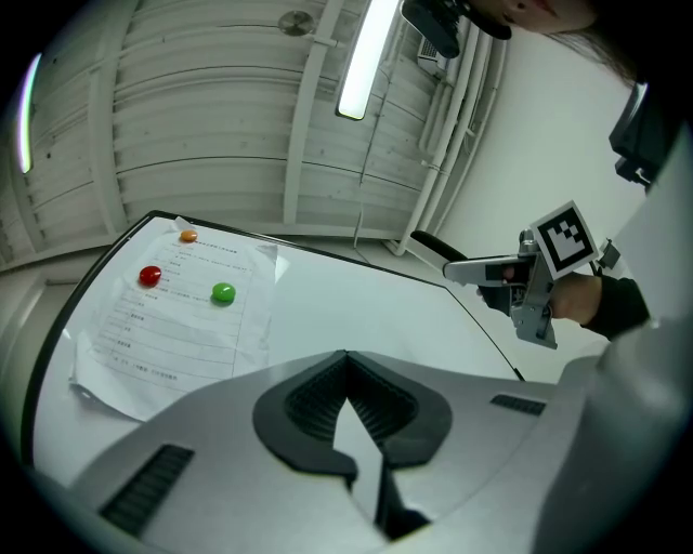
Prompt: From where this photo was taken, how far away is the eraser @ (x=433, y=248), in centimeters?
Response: 22.2 cm.

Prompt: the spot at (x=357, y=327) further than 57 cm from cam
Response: No.

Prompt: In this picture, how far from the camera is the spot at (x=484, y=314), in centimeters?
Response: 131.6 cm.

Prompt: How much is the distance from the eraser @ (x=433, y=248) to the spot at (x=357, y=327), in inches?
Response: 6.8 in.

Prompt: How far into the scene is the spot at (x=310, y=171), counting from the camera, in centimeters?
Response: 126.5 cm.

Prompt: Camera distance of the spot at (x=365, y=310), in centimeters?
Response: 31.9 cm.

